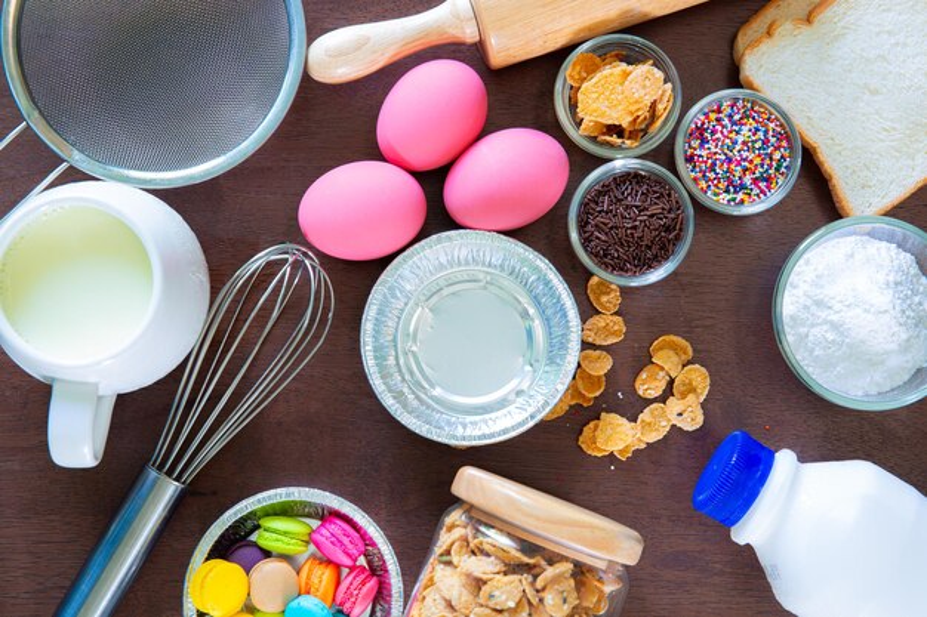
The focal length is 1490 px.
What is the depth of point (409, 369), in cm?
70.5
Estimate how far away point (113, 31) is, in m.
0.663
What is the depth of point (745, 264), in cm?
71.5
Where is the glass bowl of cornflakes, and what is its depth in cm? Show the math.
Location: (618, 96)
Edge pixels: (554, 98), (681, 95)
Span in the image = √((681 - 554)² + (98 - 95)²) = 127 px
True span ≈ 6.0 cm
Distance = focal length × true span / span in the image = 1490 × 6.0 / 127 = 70.4 cm
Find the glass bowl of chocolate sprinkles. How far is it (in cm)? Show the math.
Location: (631, 222)
Edge pixels: (610, 162), (652, 281)
Span in the image = √((652 - 610)² + (281 - 162)²) = 126 px
True span ≈ 6.0 cm
Distance = focal length × true span / span in the image = 1490 × 6.0 / 126 = 71.0 cm
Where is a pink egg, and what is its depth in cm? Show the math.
Location: (362, 210)
Edge pixels: (299, 221), (424, 201)
Span in the image = √((424 - 299)² + (221 - 201)²) = 127 px
True span ≈ 5.6 cm
Distance = focal length × true span / span in the image = 1490 × 5.6 / 127 = 65.7 cm
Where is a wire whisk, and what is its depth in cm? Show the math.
Location: (225, 342)
Edge pixels: (166, 472), (311, 253)
Span in the image = √((311 - 166)² + (472 - 253)²) = 263 px
True span ≈ 12.5 cm
Distance = focal length × true span / span in the image = 1490 × 12.5 / 263 = 70.8 cm
